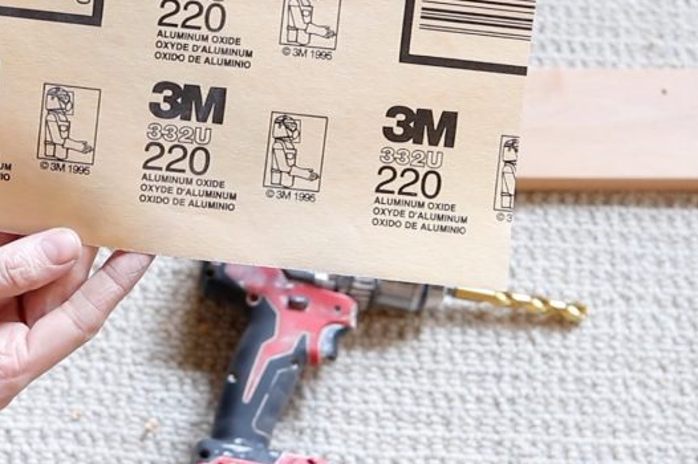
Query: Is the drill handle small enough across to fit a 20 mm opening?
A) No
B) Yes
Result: A) No
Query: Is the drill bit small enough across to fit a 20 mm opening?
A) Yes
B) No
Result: A) Yes
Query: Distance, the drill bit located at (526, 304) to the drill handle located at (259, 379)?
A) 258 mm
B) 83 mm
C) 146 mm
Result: C) 146 mm
